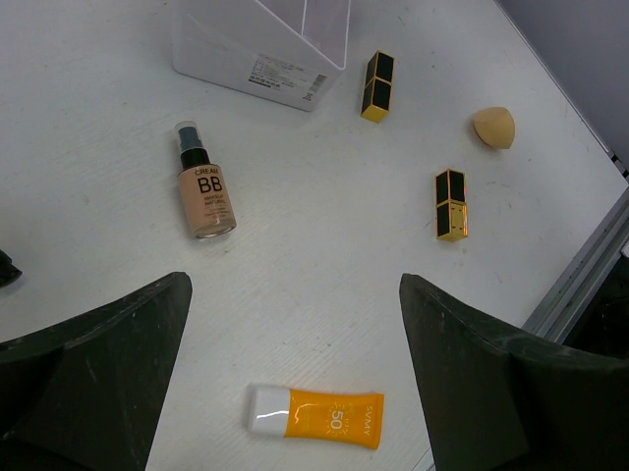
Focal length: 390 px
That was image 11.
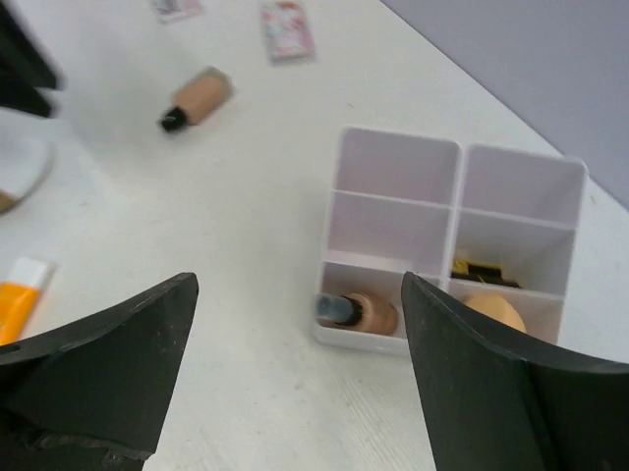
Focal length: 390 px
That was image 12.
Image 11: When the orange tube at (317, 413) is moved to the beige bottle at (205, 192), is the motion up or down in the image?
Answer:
up
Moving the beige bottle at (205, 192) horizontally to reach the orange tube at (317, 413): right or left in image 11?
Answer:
right
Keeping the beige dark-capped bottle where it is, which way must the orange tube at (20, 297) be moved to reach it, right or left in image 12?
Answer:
right
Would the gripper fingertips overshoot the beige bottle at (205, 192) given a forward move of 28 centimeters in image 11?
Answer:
yep
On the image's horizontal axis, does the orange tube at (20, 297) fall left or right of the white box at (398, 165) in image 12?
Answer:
left
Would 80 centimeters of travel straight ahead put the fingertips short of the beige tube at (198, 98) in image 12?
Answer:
nope
